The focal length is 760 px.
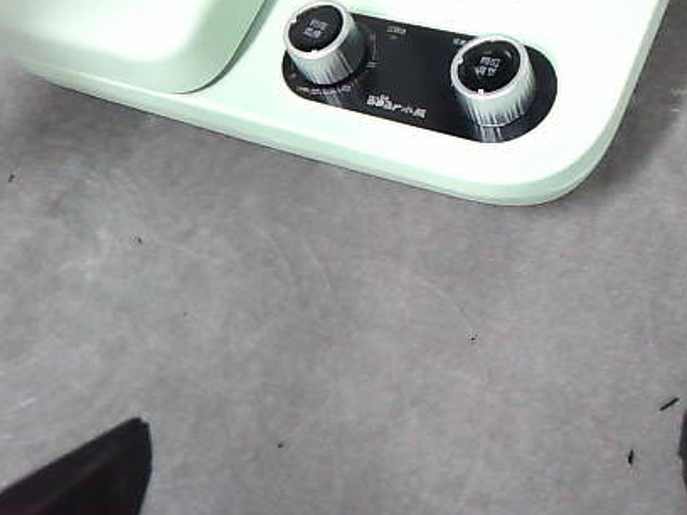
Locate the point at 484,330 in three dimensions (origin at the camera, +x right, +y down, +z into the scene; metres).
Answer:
(0.064, 0.034, 0.342)

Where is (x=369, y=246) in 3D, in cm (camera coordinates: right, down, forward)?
(1.3, -0.5, 38.0)

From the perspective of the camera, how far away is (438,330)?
1.146 ft

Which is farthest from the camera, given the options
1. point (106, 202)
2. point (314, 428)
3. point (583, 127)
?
point (106, 202)

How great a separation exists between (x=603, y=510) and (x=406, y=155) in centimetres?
16.8

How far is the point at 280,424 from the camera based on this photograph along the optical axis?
1.175 ft

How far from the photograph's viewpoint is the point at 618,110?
0.308 meters

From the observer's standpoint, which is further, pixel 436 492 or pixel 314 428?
pixel 314 428

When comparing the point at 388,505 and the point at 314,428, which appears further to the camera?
the point at 314,428

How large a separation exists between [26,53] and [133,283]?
134 millimetres

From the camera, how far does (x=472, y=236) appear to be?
363 millimetres

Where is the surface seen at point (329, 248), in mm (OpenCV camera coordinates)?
(-7, -5, 388)

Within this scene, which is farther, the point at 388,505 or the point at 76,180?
the point at 76,180

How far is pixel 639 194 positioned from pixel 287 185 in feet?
0.594

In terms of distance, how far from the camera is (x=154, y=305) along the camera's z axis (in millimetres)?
410

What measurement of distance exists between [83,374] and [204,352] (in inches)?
2.69

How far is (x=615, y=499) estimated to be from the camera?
0.296 metres

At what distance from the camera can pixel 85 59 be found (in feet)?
1.288

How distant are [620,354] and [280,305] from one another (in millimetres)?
165

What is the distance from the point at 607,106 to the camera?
0.305 m

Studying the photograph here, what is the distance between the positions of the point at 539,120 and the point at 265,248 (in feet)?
0.528

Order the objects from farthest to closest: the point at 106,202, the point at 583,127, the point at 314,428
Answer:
the point at 106,202
the point at 314,428
the point at 583,127

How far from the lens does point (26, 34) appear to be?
1.313 feet
